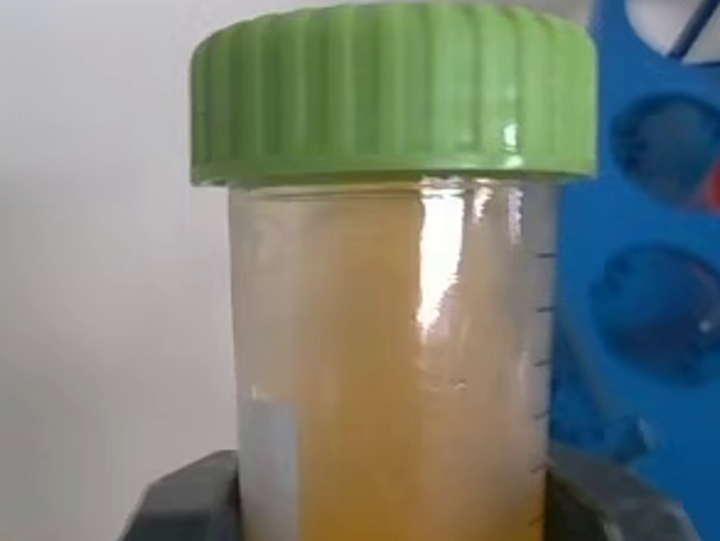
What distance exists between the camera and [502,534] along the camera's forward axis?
0.078 m

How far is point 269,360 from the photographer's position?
0.258ft

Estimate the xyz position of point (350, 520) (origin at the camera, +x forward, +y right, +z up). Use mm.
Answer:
(75, -1, -20)

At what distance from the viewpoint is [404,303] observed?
0.075m

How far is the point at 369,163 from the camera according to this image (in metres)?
0.073

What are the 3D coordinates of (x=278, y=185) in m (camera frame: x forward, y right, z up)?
(0.077, -0.006, 0.007)

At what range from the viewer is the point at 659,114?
0.673 feet

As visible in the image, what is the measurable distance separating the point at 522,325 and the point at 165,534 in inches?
1.31

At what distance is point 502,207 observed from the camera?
3.09 inches

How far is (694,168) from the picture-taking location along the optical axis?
205 mm

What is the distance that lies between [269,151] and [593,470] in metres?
0.039

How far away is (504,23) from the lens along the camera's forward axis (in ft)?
0.247

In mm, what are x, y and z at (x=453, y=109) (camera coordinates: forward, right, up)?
(74, 7, 12)

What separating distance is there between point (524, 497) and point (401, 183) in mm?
28

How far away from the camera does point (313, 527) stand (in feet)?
0.249

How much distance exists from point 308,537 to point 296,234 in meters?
0.024

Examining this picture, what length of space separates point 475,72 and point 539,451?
1.24 inches
